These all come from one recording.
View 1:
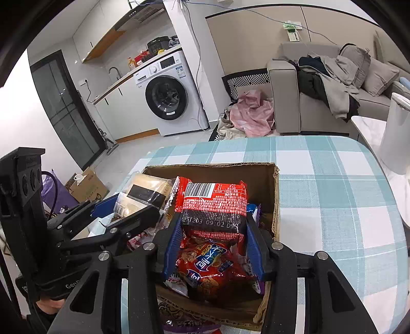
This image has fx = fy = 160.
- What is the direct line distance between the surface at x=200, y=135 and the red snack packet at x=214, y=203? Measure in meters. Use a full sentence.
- The segment joining the surface at x=200, y=135 and the red snack packet at x=214, y=203 has a length of 1.92 m.
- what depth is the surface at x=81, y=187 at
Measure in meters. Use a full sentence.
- From the viewpoint of this photo, the surface at x=81, y=187 is 1.19 m away.
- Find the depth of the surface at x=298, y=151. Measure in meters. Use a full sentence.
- Measured from the camera, the surface at x=298, y=151 is 0.34 m away.
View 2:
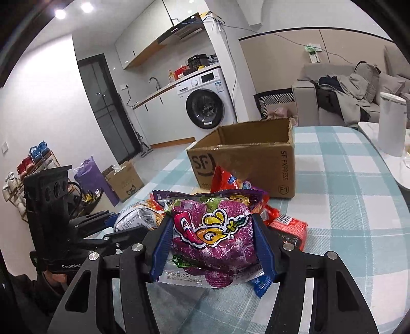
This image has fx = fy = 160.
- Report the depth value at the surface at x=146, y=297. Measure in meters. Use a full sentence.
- The range from the camera to the surface at x=146, y=297 is 0.05 m.
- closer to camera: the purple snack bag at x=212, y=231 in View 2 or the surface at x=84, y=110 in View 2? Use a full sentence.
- Between the purple snack bag at x=212, y=231 in View 2 and the surface at x=84, y=110 in View 2, the one that comes first in depth is the purple snack bag at x=212, y=231 in View 2.
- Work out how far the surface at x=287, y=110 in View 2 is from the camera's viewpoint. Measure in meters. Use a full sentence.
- In camera coordinates, the surface at x=287, y=110 in View 2 has a depth of 2.21 m.
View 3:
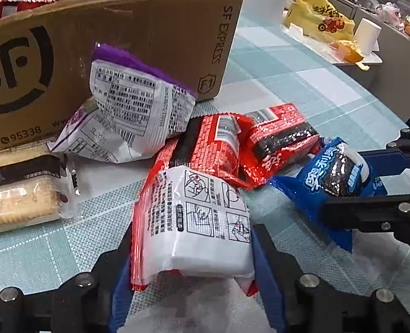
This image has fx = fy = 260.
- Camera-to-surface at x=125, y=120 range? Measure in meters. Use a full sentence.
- Measured from the camera, the surface at x=125, y=120 is 0.19 m away.
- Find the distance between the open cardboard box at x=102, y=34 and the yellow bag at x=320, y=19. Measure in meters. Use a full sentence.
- The open cardboard box at x=102, y=34 and the yellow bag at x=320, y=19 sit about 1.08 m from each other.
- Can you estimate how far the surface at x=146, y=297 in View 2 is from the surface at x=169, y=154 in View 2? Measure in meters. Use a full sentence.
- distance from the surface at x=169, y=154 in View 2 to the surface at x=146, y=297 in View 2 is roughly 2.72 m
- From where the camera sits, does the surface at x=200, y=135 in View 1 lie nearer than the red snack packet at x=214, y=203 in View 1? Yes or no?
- No.
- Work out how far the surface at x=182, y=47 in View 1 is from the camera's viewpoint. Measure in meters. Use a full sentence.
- Measured from the camera, the surface at x=182, y=47 in View 1 is 1.29 m away.
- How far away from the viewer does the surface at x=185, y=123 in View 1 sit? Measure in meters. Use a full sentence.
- The estimated depth of the surface at x=185, y=123 in View 1 from the camera is 2.04 m.
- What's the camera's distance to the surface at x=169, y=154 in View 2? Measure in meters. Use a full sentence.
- The distance between the lens and the surface at x=169, y=154 in View 2 is 2.63 m.
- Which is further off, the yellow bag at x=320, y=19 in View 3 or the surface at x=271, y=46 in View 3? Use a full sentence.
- Checking the yellow bag at x=320, y=19 in View 3 against the surface at x=271, y=46 in View 3, the farther from the camera turns out to be the yellow bag at x=320, y=19 in View 3.
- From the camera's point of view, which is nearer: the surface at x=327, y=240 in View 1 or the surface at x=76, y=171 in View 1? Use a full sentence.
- Of the surface at x=327, y=240 in View 1 and the surface at x=76, y=171 in View 1, the camera is closer to the surface at x=327, y=240 in View 1.
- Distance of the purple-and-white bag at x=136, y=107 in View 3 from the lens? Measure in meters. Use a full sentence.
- The depth at the purple-and-white bag at x=136, y=107 in View 3 is 0.19 m.
